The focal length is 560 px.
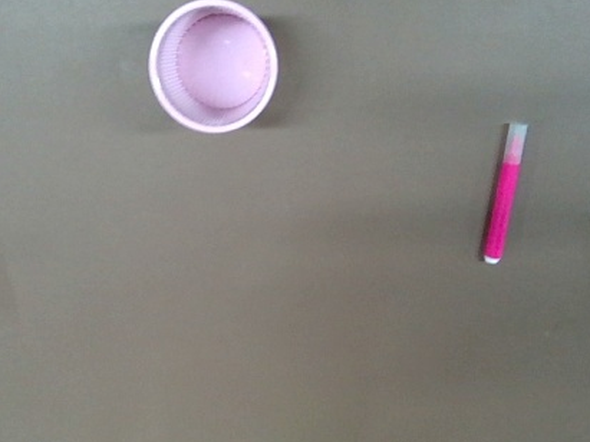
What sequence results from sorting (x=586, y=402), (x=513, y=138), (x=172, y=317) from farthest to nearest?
(x=586, y=402) → (x=172, y=317) → (x=513, y=138)

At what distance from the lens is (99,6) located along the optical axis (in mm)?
470

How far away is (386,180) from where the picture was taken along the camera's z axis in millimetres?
528

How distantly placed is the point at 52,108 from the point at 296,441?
0.428 meters

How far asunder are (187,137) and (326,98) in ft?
0.421

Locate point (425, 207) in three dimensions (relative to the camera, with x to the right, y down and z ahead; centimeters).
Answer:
(12.2, -1.2, 53.8)

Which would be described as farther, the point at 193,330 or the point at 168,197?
the point at 193,330

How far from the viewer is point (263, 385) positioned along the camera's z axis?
1.924 ft

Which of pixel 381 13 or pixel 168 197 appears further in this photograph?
pixel 168 197

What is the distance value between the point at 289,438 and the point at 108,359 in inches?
8.64

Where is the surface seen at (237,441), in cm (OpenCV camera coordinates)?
(-6.5, 24.9, 60.6)

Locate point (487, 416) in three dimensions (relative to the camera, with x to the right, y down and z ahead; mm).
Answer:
(212, 217, 612)

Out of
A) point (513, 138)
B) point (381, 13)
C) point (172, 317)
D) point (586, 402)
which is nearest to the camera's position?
point (381, 13)

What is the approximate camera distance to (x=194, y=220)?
1.734 ft

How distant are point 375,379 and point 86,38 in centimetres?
43.4

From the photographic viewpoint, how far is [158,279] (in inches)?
21.41

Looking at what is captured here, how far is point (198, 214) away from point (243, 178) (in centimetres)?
5.5

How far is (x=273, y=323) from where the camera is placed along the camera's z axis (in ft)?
1.853

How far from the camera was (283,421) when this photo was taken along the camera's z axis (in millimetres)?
601

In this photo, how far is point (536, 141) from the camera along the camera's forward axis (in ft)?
1.724

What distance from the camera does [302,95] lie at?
501 millimetres

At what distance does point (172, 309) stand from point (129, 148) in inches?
6.50

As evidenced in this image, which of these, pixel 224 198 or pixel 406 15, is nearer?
pixel 406 15
